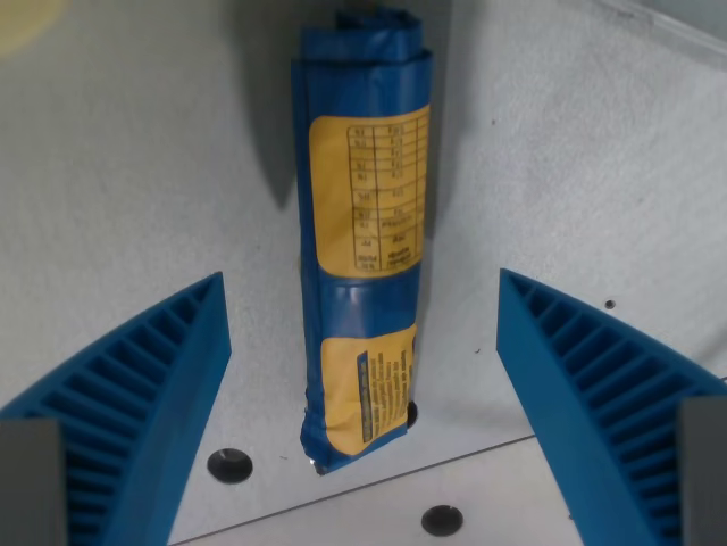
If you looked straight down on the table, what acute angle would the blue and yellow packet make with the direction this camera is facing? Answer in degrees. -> 4
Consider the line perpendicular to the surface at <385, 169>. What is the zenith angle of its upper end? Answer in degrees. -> 14
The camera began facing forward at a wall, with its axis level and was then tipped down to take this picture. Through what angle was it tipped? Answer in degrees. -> 62
